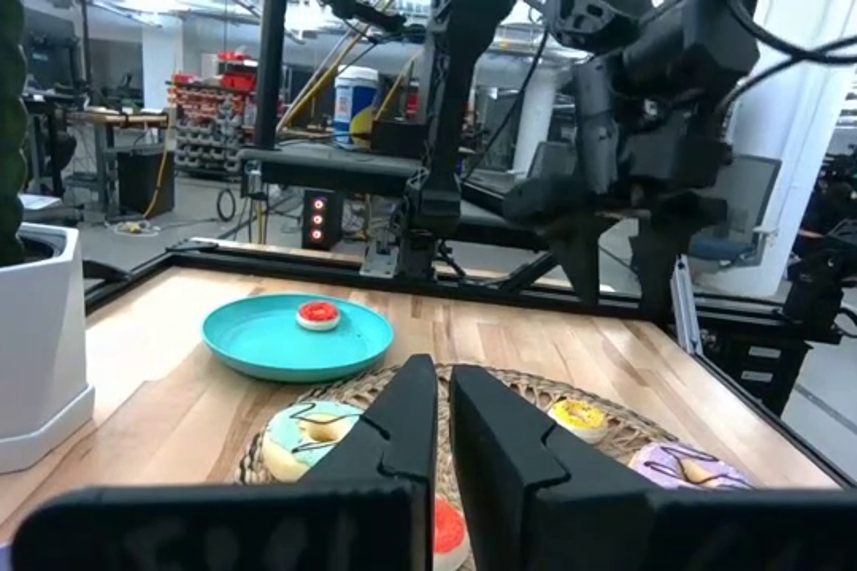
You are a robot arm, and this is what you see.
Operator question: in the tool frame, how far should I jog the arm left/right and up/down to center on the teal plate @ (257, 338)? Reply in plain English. Shift 13.9 cm left and 14.2 cm down.
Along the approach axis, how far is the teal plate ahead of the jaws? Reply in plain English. It's 31.8 cm.
